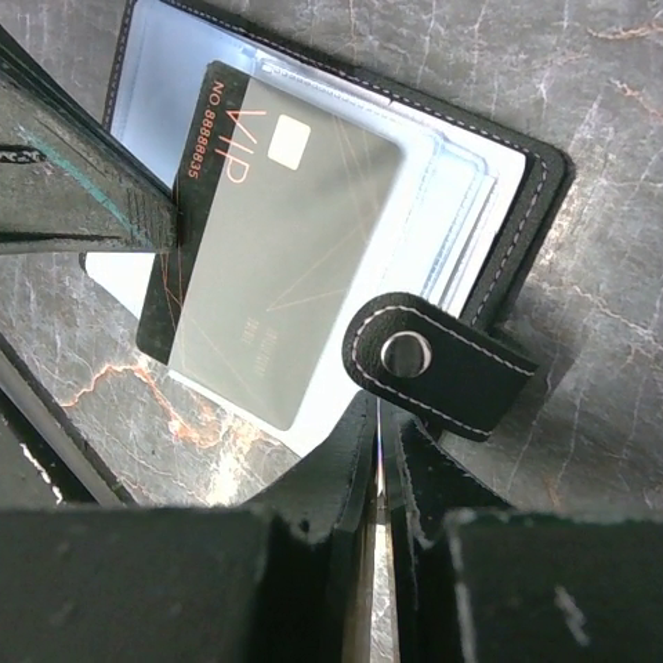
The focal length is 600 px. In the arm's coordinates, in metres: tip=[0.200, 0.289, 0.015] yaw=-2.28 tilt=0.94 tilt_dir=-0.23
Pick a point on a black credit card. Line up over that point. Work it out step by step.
Black credit card: at (287, 173)
Where the gripper would land: (398, 396)
Offset right in the picture ≈ -0.021 m
Offset up in the picture ≈ 0.058 m
Picture right, in the arm's axes = (cos(yaw), sin(yaw)) = (cos(-2.28), sin(-2.28)) = (-0.651, -0.759)
Picture up, in the arm's axes = (-sin(yaw), cos(yaw)) = (0.759, -0.651)
Move = offset right × picture right + offset up × picture up = -0.021 × (-0.651, -0.759) + 0.058 × (0.759, -0.651) = (0.058, -0.022) m
New position = tip + move = (0.200, 0.289) + (0.058, -0.022) = (0.258, 0.267) m
Distance to move = √(0.058² + (-0.022)²) = 0.062 m
Already lined up (within 0.02 m)? 0.062 ≥ 0.02, so no
